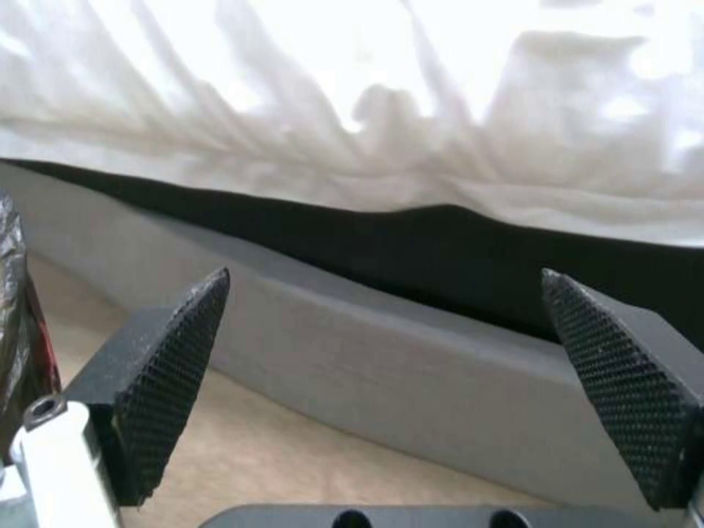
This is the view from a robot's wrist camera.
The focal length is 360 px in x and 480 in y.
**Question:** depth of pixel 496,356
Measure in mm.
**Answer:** Approx. 363 millimeters.

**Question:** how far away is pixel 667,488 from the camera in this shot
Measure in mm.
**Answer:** Approx. 75 millimeters.

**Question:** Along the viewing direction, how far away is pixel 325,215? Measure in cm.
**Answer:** Approx. 36.7 centimeters.

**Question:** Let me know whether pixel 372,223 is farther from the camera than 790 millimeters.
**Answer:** No.

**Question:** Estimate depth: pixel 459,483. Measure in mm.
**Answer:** Approx. 460 millimeters.

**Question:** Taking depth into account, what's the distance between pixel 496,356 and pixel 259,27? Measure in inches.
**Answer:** Approx. 12.1 inches.

